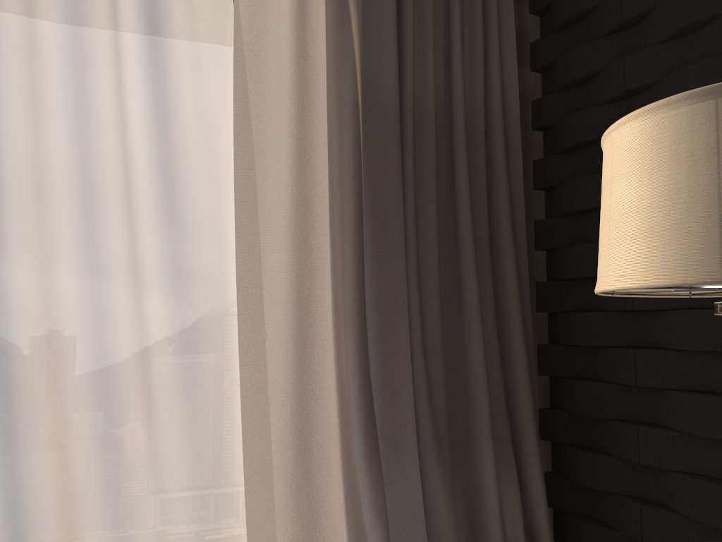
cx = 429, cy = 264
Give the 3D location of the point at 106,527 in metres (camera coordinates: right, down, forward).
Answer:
(-0.69, 0.56, 1.33)

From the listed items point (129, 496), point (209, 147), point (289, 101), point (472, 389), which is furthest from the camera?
point (472, 389)

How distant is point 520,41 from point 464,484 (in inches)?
60.5

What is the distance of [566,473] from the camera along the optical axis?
1.87 m

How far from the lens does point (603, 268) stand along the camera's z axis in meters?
0.84

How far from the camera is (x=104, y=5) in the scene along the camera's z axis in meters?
1.36

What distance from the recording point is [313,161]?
1609mm

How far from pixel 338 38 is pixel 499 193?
0.69 metres

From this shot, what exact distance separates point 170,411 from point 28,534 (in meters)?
0.35

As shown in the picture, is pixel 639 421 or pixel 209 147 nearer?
pixel 209 147

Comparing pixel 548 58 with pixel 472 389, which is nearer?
pixel 472 389

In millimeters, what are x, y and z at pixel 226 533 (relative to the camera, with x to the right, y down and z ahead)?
(-483, 640, 1477)

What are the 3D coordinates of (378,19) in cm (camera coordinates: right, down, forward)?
(-15, -71, 181)

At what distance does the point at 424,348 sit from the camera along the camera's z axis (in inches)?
69.0

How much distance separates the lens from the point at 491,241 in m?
2.04

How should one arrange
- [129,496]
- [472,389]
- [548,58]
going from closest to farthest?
[129,496]
[472,389]
[548,58]

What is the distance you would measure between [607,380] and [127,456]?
123 cm

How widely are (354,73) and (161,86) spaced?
19.3 inches

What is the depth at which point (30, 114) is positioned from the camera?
1271mm

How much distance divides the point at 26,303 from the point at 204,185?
451mm

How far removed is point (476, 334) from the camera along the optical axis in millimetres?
1798

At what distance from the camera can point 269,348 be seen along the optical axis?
5.07 ft
